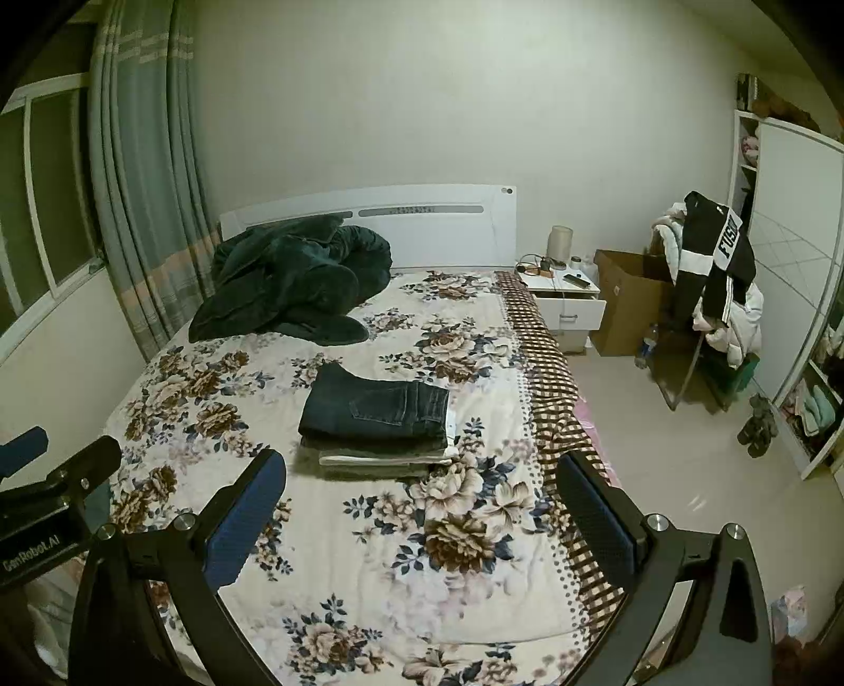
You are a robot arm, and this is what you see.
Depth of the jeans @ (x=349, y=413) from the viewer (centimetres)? Estimated at 74.8cm.
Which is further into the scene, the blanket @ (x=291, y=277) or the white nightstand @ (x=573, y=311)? The white nightstand sits farther back.
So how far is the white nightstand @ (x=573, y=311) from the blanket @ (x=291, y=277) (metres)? Around 1.519m.
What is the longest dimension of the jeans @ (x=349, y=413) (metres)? It's 0.333m long.
